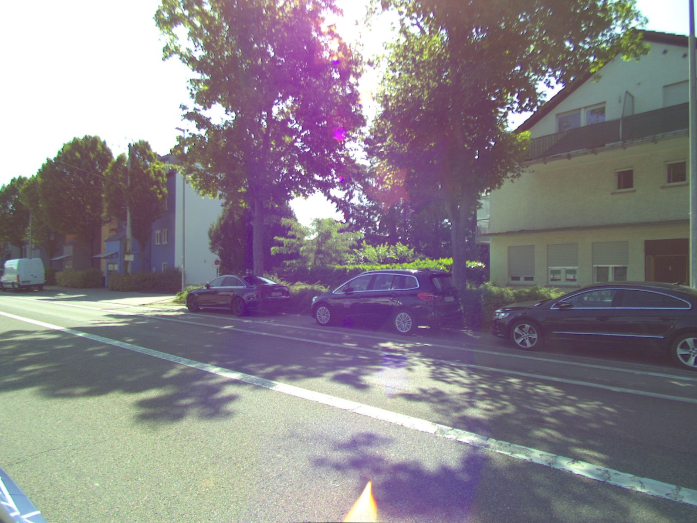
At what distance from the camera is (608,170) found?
56.2ft

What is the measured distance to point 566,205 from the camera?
1828 centimetres

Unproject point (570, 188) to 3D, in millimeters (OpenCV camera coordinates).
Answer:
(9195, -2943, 18208)

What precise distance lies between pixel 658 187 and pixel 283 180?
1467 centimetres

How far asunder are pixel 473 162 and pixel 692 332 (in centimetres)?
651

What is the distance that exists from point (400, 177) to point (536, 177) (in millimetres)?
8680

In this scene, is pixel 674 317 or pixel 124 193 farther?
pixel 124 193

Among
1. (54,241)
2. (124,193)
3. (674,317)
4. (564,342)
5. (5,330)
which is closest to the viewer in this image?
(674,317)

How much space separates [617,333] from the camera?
7826 millimetres

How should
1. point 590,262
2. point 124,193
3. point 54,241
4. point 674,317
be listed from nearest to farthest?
1. point 674,317
2. point 590,262
3. point 124,193
4. point 54,241

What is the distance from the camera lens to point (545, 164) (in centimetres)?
1811

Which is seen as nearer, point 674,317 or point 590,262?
point 674,317

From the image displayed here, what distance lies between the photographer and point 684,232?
50.3ft

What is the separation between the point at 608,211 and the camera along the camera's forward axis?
1712 centimetres

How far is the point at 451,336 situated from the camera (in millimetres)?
10823

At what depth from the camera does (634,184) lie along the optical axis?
743 inches

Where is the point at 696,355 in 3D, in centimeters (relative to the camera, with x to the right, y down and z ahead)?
(572, 150, 726)

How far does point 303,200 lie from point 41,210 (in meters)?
37.6

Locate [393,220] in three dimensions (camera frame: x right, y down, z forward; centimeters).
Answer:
(349, -313, 3397)

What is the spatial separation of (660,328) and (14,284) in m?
42.1

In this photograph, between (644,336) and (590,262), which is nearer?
(644,336)

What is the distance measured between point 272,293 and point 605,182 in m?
13.5

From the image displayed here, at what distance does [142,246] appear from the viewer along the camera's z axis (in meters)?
33.0
